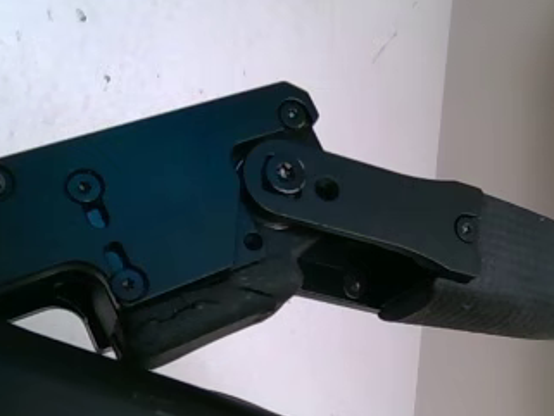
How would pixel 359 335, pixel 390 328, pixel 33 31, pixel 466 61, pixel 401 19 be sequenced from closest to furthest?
pixel 33 31 < pixel 359 335 < pixel 390 328 < pixel 401 19 < pixel 466 61

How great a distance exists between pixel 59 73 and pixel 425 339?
1.711 feet

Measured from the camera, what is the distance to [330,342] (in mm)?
472

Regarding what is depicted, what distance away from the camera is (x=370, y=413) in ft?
1.76

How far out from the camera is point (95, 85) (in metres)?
0.29

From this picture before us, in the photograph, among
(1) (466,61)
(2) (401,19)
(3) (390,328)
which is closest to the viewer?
(3) (390,328)

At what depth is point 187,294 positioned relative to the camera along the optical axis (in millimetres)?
84

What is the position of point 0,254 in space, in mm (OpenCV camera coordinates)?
(-30, 5, 77)

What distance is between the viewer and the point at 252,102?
94 millimetres

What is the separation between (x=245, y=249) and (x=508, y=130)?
787mm

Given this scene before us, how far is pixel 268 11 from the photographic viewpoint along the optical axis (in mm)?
424

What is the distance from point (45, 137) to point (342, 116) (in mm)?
292

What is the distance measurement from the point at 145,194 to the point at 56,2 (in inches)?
8.46

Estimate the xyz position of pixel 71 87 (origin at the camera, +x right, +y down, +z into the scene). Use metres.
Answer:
(-0.079, -0.046, 0.277)

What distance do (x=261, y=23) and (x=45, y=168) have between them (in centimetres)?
35.0

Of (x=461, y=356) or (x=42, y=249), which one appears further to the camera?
(x=461, y=356)

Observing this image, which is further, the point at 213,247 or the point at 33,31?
the point at 33,31

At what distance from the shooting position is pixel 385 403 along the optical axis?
1.877ft

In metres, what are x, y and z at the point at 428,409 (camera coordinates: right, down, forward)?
(0.155, 0.206, 0.668)

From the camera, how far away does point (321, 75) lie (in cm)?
48.8

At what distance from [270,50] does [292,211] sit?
0.35 metres

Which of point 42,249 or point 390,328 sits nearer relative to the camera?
point 42,249

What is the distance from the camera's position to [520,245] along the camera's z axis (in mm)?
93
